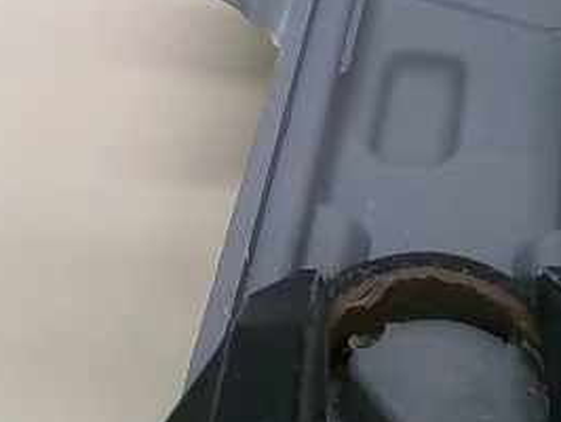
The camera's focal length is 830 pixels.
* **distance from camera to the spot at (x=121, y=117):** 151 mm.
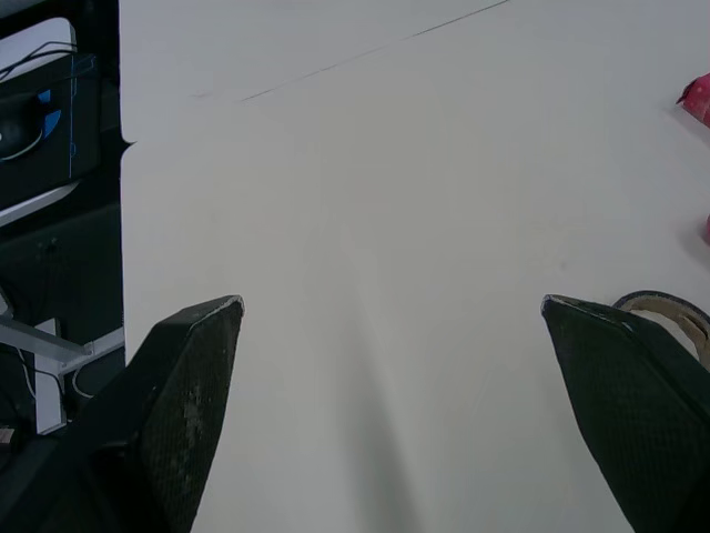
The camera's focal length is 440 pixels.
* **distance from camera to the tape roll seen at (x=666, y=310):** 178 mm.
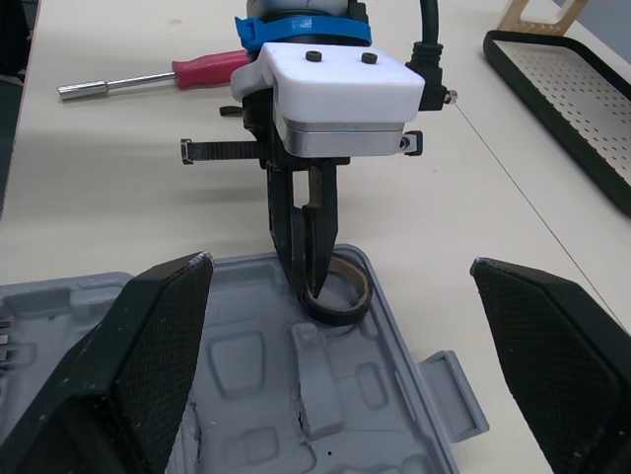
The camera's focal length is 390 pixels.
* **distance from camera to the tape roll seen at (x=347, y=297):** 227 mm.
